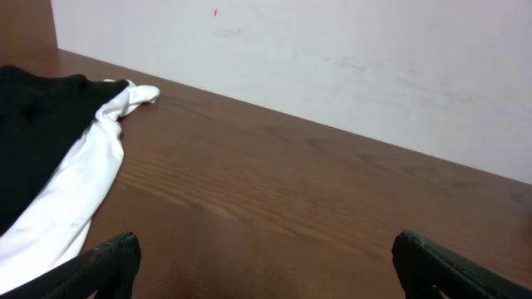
the black garment at pixel <48, 106> sideways distance from gripper (millimeters; use signs: + is left)	310
the white garment at pixel <41, 242> distance along gripper axis (millimeters)	104
lateral gap to the white garment at pixel <41, 242> (millimeters; positive means left)	198
